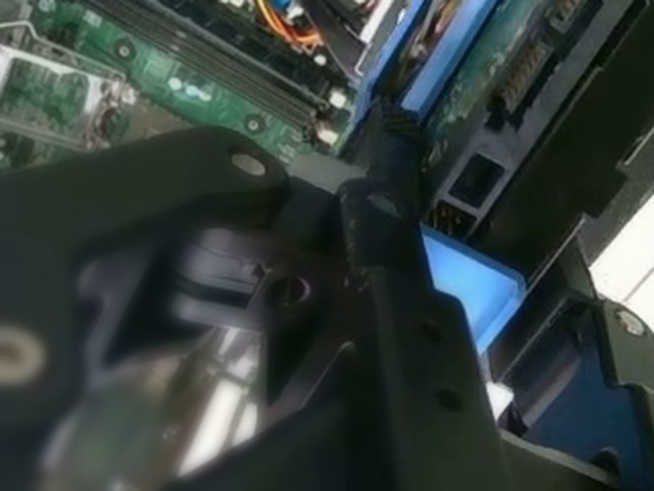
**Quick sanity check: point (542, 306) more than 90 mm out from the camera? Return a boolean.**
True

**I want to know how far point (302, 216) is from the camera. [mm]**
115

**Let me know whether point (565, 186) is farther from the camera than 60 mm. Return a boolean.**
True

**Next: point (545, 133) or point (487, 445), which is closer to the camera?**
point (487, 445)

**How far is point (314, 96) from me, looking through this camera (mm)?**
404

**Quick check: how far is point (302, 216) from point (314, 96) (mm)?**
297

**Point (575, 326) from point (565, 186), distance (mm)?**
22

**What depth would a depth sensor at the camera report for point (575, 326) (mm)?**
123

